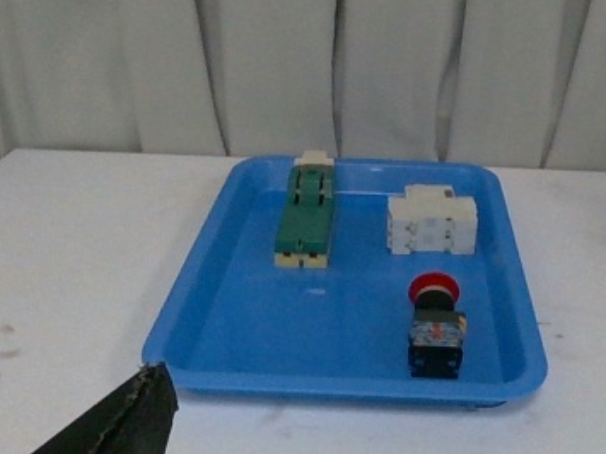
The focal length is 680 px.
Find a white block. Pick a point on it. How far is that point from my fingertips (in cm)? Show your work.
Where the fingertips would meet: at (436, 373), depth: about 10.2 cm
White block: at (432, 224), depth: about 59.4 cm
Ahead = object depth - fingertip depth = 59.4 - 10.2 = 49.2 cm
Right of the fingertips: about 4.0 cm
Down from the fingertips: about -2.6 cm
Straight-line distance = sqrt(ahead^2 + right^2 + down^2) = sqrt(49.2^2 + 4.0^2 + (-2.6)^2) = 49.4 cm
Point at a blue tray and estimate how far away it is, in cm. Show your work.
Position in the image: (275, 325)
Edges: (182, 270), (526, 288)
Apparent size = sqrt((526 - 182)^2 + (288 - 270)^2) = 344 px
Physical size: about 26.1 cm
Depth = focal length * physical size / apparent size = 680 * 26.1 / 344 = 51.6 cm
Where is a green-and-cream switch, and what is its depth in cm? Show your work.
Position in the image: (308, 212)
Edges: (284, 208), (334, 213)
Apparent size = sqrt((334 - 284)^2 + (213 - 208)^2) = 50 px
Physical size: about 4.4 cm
Depth = focal length * physical size / apparent size = 680 * 4.4 / 50 = 59.8 cm
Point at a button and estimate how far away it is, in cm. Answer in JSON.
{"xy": [432, 328], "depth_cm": 46.8}
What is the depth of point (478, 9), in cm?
63.9
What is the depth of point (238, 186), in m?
0.64
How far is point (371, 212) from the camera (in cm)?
66.6
